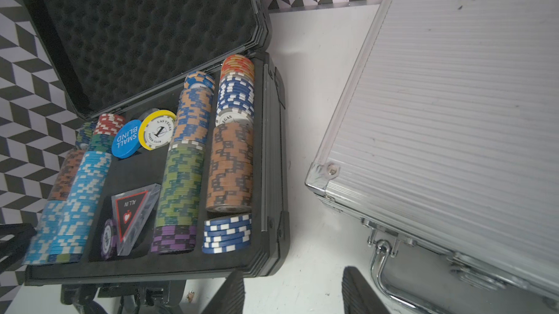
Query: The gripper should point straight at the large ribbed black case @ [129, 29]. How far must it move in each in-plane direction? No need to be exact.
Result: left by 21 cm, then up by 11 cm
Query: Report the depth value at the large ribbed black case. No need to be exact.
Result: about 30 cm
